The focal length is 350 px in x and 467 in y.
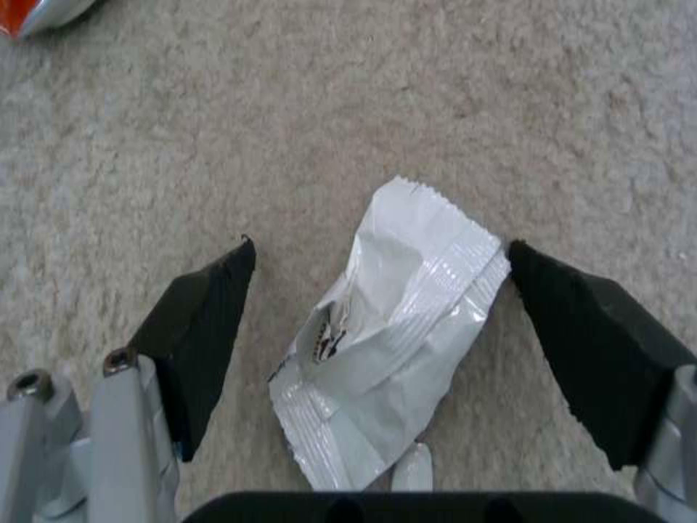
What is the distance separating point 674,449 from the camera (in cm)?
7.0

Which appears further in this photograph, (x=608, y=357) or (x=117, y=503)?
(x=608, y=357)

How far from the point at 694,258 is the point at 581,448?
2.55 inches

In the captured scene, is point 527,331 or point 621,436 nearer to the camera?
point 621,436

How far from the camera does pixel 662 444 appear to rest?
73 millimetres

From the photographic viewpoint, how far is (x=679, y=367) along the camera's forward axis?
0.07 m

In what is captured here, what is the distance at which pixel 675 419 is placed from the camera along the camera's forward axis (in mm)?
70

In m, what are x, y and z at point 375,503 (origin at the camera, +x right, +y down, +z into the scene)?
(0.004, 0.027, 0.051)

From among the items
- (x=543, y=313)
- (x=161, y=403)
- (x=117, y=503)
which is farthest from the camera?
(x=543, y=313)

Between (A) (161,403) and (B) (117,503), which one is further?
(A) (161,403)

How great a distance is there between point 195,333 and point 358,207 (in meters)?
0.07

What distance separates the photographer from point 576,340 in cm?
9.5

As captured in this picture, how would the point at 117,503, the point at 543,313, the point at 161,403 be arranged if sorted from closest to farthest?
the point at 117,503 < the point at 161,403 < the point at 543,313

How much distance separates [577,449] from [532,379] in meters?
0.02

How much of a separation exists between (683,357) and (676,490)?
20mm

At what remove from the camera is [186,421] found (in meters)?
0.08

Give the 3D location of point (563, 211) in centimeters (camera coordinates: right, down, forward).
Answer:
(8.0, -1.4, 12.9)

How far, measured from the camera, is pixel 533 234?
0.428 feet

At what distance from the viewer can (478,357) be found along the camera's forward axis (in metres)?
0.13

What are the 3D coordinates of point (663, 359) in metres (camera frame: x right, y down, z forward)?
(0.068, 0.016, 0.075)

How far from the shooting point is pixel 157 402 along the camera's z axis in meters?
0.07
